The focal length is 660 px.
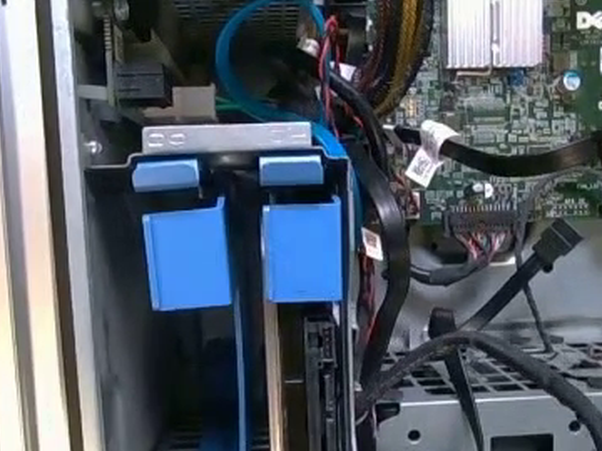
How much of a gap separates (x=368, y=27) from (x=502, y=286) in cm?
13.2

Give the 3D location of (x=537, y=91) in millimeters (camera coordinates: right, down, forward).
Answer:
(111, -62, 315)

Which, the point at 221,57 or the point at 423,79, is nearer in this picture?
the point at 221,57

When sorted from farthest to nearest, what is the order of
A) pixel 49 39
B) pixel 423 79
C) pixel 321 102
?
pixel 423 79 > pixel 321 102 > pixel 49 39

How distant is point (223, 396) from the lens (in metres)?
0.31

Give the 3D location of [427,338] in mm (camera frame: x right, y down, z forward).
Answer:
(62, 56, 321)

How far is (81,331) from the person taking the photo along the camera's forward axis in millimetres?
162

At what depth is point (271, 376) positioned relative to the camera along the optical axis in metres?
0.18

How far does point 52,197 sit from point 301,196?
0.06 m

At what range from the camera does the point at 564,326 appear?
1.093 ft

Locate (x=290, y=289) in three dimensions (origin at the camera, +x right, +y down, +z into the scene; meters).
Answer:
(-0.003, 0.017, 0.176)

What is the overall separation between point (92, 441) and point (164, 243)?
5.4cm

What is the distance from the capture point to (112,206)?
18.3cm

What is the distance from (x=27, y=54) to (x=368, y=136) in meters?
0.19

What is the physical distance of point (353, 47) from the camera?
0.29 meters

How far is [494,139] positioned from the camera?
1.033ft

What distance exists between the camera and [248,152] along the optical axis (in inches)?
6.91

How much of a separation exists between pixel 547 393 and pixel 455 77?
0.15 m

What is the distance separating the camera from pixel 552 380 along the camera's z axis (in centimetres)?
23.9

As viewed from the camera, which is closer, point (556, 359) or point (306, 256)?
point (306, 256)

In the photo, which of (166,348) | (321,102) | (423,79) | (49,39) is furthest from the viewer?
(423,79)

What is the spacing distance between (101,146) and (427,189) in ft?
0.58

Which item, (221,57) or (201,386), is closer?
(221,57)
